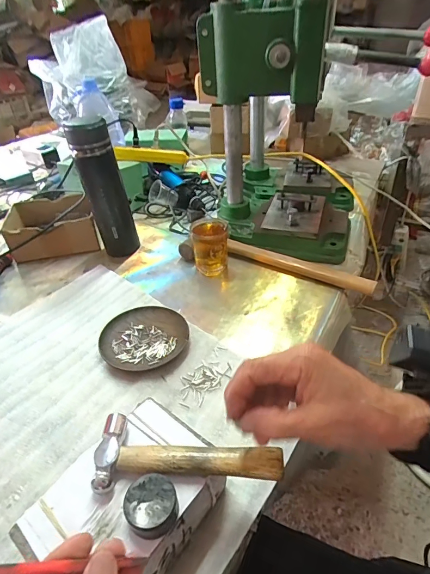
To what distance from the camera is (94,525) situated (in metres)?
0.271

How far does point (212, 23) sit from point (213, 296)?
392mm

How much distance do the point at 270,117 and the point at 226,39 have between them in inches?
21.87

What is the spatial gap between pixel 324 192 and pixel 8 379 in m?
0.663

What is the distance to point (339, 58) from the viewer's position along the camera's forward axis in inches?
24.23

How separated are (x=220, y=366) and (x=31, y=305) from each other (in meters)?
0.308

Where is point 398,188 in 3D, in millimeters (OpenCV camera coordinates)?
(546, -293, 1091)

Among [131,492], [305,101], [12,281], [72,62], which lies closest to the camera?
[131,492]

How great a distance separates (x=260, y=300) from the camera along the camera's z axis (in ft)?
1.810

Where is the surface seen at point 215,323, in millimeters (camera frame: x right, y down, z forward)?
(0, 51, 520)

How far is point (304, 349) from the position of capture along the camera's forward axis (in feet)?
0.821

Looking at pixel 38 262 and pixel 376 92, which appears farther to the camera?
pixel 376 92

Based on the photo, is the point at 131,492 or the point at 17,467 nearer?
the point at 131,492

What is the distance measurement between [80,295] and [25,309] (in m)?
0.080

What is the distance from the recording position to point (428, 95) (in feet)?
2.968

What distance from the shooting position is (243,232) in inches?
27.01

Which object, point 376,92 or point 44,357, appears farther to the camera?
point 376,92

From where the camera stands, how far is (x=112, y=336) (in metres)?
0.493

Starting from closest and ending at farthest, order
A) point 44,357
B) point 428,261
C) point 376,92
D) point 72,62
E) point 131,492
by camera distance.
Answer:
point 131,492 → point 44,357 → point 72,62 → point 376,92 → point 428,261

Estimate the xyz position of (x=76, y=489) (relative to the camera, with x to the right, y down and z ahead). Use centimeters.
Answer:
(-10.9, 15.9, 28.8)

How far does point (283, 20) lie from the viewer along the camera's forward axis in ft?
1.629

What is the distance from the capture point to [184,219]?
2.548 feet

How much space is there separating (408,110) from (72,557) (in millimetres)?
1391
